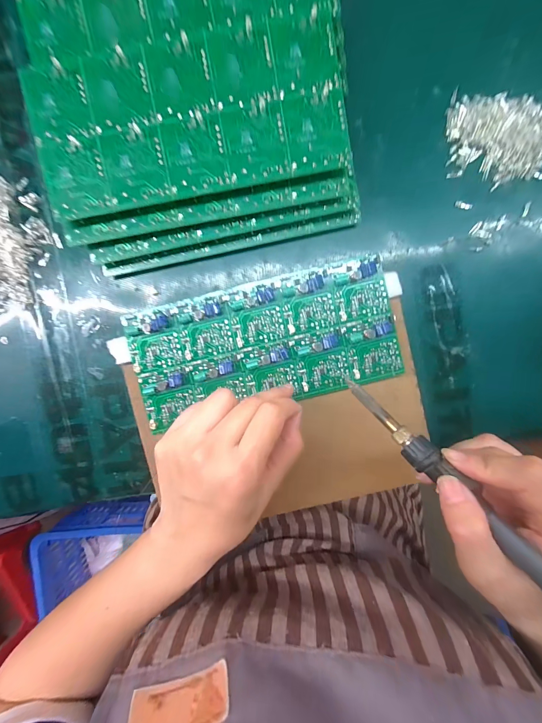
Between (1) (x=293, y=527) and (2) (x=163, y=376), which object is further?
(1) (x=293, y=527)

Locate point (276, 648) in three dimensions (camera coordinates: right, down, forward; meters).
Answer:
(0.003, 0.159, 0.157)

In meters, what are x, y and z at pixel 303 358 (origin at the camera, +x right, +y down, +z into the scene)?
(0.028, -0.002, 0.246)

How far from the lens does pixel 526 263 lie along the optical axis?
0.25 m

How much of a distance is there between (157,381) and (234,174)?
176mm

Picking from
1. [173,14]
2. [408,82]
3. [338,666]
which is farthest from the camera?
[408,82]

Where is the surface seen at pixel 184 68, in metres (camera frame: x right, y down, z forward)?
(-0.062, -0.211, 0.204)

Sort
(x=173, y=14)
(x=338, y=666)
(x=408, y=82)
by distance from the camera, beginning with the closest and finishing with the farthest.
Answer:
(x=338, y=666), (x=173, y=14), (x=408, y=82)

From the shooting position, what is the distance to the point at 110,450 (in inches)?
10.40

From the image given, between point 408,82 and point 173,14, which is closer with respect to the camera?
point 173,14

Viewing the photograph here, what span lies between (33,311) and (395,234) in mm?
335

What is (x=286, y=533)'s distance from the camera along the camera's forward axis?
0.938 feet

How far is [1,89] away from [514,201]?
456 mm

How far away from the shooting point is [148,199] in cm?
21.4

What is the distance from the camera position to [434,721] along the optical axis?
0.13 m

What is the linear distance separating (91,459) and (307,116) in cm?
33.9

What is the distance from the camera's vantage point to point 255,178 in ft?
0.69

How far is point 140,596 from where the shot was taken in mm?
191

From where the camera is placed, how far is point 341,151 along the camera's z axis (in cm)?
20.9

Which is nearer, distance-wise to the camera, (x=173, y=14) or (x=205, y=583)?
(x=173, y=14)

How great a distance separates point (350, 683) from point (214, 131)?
34.7 centimetres

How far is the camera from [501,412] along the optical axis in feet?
0.85

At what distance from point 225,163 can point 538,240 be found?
277 mm
